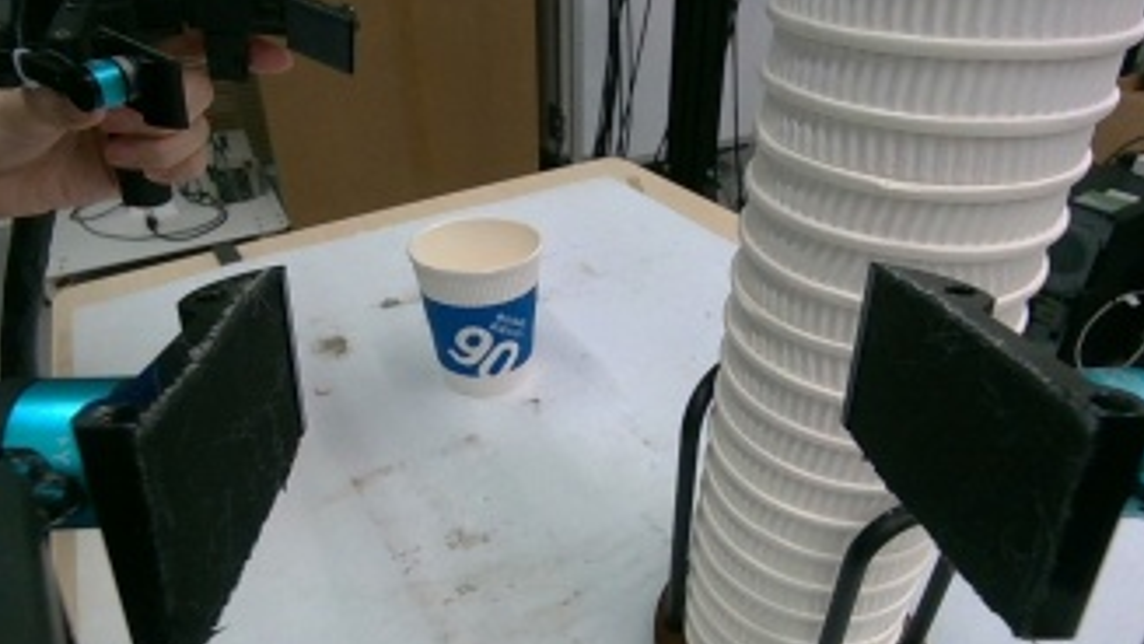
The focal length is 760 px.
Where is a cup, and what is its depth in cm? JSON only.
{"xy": [484, 362], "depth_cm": 45.5}
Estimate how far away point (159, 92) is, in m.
0.257
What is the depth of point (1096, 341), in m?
1.494
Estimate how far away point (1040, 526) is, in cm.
7.1
